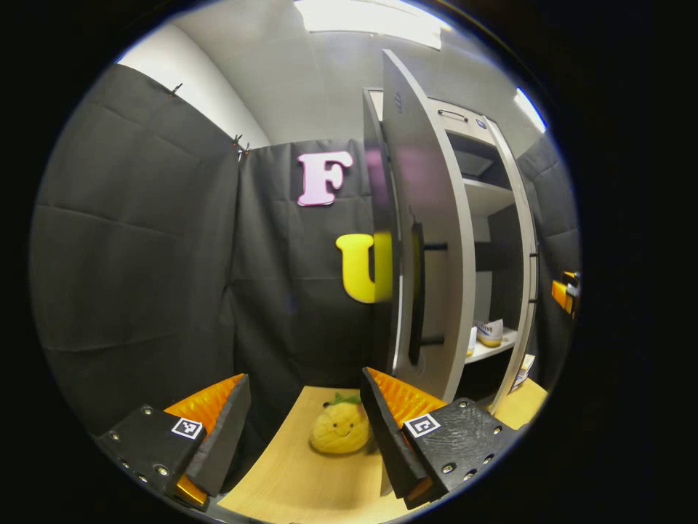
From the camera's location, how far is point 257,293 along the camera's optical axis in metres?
1.13

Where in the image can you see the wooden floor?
(297, 480)

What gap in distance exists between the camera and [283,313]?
3.621ft

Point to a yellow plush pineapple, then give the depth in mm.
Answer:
(340, 429), 477 mm

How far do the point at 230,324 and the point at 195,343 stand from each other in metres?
0.28

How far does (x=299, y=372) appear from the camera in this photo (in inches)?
40.97

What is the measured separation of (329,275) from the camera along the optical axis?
3.635 ft

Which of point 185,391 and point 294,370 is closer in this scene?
point 185,391

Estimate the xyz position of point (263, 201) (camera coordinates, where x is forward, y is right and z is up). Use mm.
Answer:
(1227, -479, 397)

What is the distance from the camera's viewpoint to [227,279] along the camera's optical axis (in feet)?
3.80

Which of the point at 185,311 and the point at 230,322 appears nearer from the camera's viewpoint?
the point at 185,311

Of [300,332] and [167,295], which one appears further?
[300,332]

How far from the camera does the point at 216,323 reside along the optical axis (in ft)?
3.29

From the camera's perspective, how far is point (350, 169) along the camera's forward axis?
3.969 ft

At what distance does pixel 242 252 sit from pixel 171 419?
4.068ft

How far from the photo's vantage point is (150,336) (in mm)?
590

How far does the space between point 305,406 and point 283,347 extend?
0.40 metres

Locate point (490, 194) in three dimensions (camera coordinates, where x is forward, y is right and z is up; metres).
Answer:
(0.622, 0.470, 0.240)

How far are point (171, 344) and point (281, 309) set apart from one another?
57.5 centimetres
